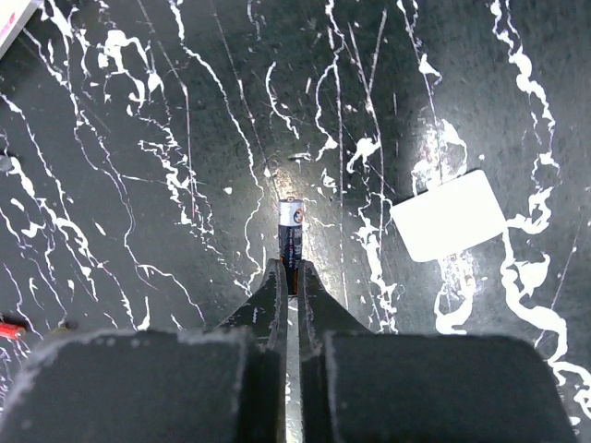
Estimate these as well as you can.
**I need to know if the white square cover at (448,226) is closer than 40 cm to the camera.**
Yep

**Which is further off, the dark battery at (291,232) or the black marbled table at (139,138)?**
black marbled table

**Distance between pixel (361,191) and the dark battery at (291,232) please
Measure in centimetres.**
6.8

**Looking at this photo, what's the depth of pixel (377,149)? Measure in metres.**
0.187

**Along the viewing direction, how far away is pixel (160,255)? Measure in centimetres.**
24.1

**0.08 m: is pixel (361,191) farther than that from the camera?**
Yep

